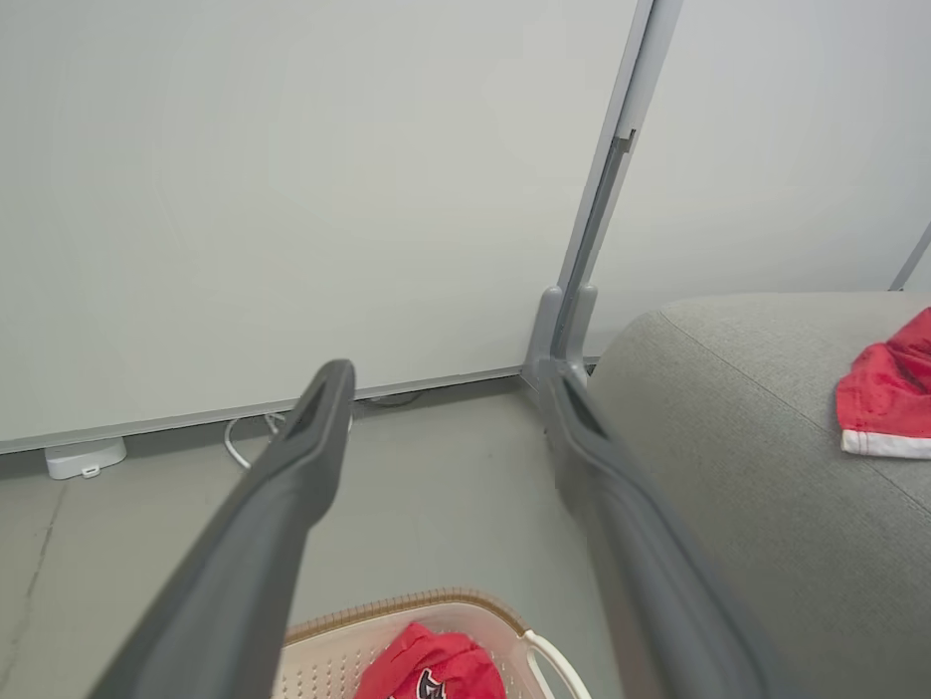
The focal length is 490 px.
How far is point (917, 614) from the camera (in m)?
0.321
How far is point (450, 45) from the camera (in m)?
0.562
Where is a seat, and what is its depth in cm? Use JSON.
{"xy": [908, 566], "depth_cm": 33.2}
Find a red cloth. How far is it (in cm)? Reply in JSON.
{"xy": [435, 673], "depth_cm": 38.5}
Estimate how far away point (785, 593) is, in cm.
40.5
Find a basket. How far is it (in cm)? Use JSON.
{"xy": [337, 640], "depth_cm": 39.7}
